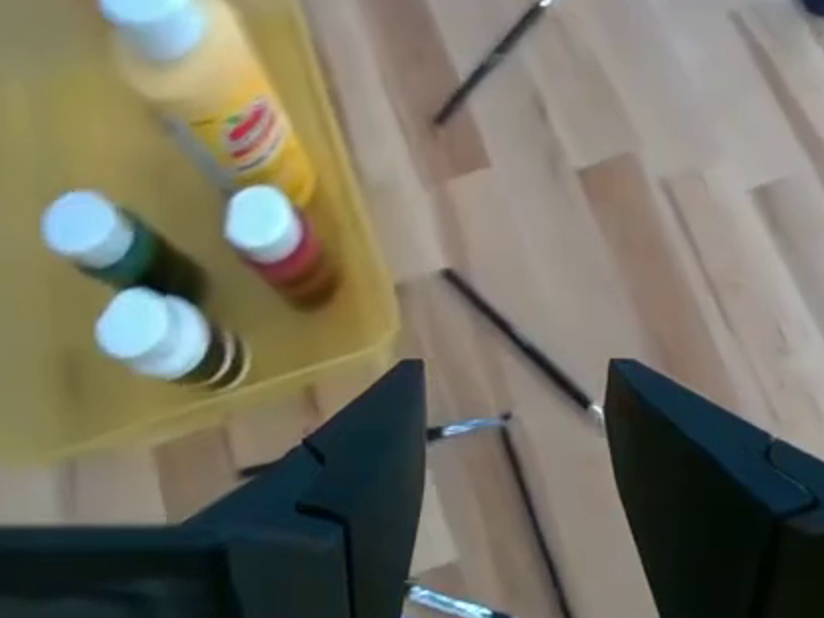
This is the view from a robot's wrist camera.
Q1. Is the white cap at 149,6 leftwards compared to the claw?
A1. yes

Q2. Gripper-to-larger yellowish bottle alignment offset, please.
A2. left 112 mm; up 45 mm

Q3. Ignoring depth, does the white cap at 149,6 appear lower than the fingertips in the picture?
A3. no

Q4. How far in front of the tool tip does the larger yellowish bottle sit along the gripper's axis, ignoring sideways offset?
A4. 150 mm

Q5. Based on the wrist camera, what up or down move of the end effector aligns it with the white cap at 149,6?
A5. up 64 mm

